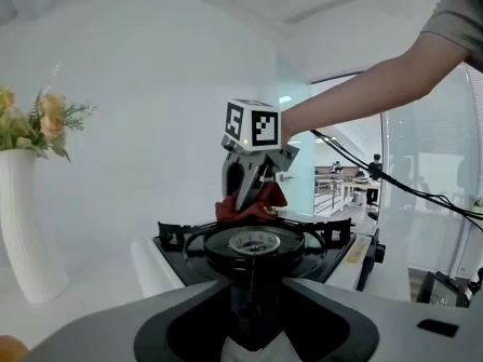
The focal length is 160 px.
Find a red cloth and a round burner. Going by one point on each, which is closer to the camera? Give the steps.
Red cloth: pixel (271, 196), depth ≈ 34.1 cm
Round burner: pixel (257, 240), depth ≈ 19.6 cm
Comparison: 19.6 < 34.1
Answer: round burner
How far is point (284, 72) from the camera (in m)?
1.500
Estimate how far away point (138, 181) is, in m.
0.744
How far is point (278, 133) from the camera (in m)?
0.243
